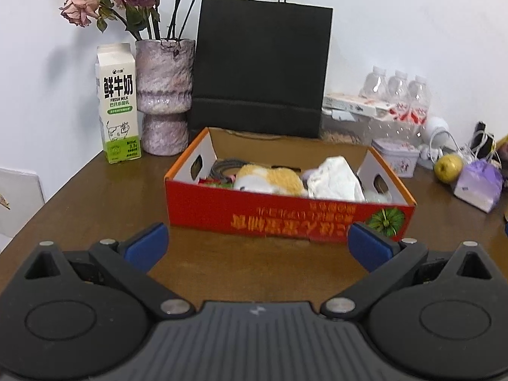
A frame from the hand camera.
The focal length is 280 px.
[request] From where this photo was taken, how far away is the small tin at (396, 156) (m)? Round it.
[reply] 0.55
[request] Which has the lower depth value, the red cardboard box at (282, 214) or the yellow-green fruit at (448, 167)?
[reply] red cardboard box
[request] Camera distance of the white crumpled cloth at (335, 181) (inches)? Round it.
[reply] 16
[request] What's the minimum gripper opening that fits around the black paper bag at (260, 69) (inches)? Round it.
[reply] 10
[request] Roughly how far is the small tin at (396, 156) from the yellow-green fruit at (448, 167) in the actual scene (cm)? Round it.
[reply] 13
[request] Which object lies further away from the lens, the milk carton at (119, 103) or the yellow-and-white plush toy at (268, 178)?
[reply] milk carton
